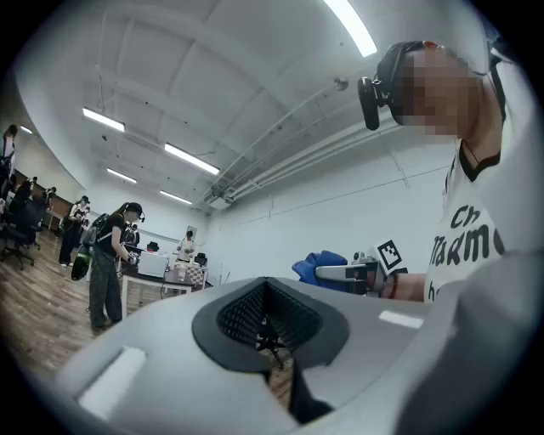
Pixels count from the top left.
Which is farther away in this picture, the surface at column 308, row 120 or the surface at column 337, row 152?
The surface at column 308, row 120.
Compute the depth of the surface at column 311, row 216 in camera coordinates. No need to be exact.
Approx. 208 centimetres.
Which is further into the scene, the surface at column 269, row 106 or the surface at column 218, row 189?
The surface at column 218, row 189.
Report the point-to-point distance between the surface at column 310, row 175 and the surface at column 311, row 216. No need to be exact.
Approx. 86 centimetres.
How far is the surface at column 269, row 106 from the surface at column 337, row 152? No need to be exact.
Approx. 152 centimetres.
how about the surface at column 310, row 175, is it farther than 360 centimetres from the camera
No.
